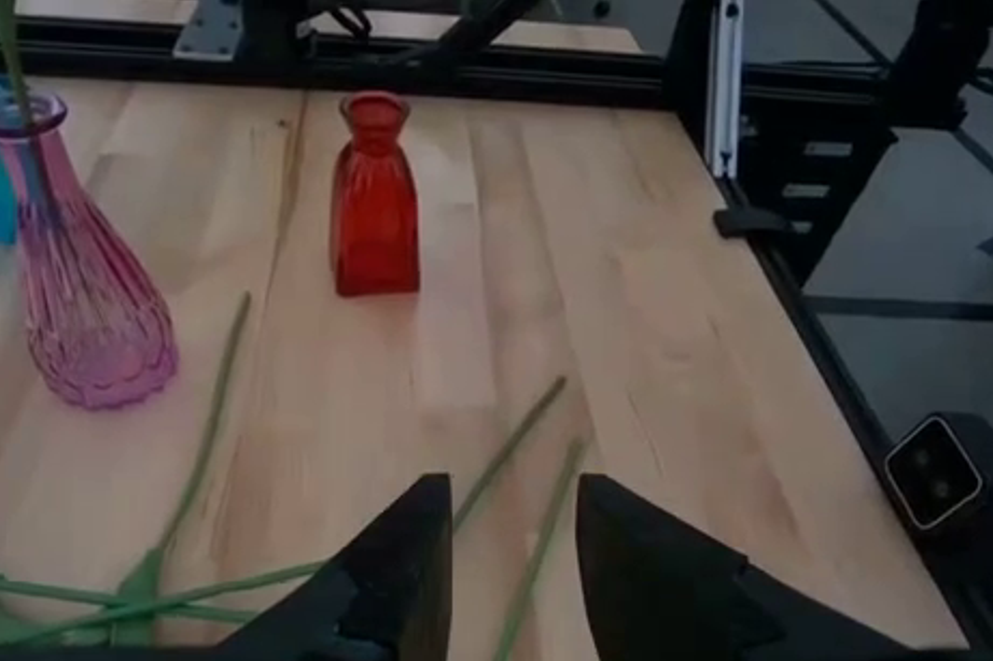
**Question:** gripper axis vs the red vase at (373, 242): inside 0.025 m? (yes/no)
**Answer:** No

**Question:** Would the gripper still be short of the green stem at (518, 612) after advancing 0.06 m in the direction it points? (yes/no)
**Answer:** Yes

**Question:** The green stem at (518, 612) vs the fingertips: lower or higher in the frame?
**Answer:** The green stem at (518, 612) is lower in the frame.

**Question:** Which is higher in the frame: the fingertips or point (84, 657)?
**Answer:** The fingertips are higher in the frame.

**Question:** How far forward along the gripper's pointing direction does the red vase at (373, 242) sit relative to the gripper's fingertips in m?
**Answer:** 0.32 m more.

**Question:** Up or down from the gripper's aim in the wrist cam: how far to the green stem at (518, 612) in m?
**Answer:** You need 0.14 m down.

